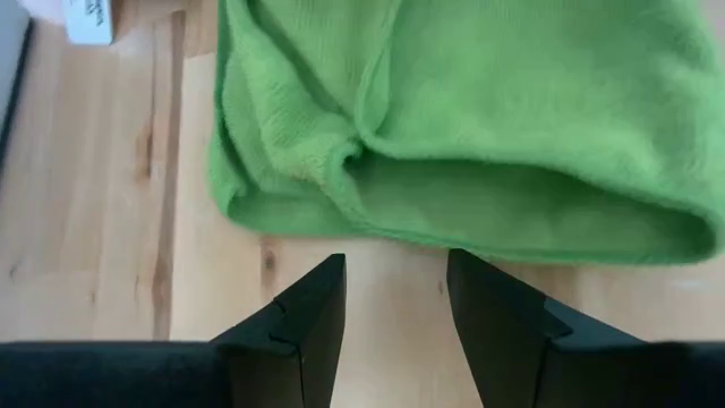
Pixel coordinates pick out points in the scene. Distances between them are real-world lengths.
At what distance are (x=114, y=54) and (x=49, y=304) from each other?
0.15 metres

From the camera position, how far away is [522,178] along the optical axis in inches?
5.65

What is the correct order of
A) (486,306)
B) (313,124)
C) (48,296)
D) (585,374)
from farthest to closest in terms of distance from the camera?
1. (48,296)
2. (313,124)
3. (486,306)
4. (585,374)

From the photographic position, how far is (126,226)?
19.4 centimetres

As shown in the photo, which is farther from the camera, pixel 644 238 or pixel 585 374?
pixel 644 238

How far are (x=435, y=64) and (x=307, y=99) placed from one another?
0.195 feet

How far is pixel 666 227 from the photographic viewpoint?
12.4 centimetres

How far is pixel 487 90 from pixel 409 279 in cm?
8.5

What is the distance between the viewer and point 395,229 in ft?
0.50

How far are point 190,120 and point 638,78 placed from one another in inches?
7.86

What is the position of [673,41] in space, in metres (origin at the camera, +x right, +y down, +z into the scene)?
(0.106, -0.058, 0.125)

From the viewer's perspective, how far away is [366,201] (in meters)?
0.16

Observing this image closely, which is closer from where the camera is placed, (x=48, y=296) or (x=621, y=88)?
(x=621, y=88)

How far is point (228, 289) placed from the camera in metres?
0.17

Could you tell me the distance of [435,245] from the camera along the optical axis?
0.15 m

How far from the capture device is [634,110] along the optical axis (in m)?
0.13

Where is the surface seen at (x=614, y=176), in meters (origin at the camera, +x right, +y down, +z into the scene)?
(0.083, -0.011, 0.122)

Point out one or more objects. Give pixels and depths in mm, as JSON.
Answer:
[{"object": "small white label", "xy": [92, 18], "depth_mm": 210}]
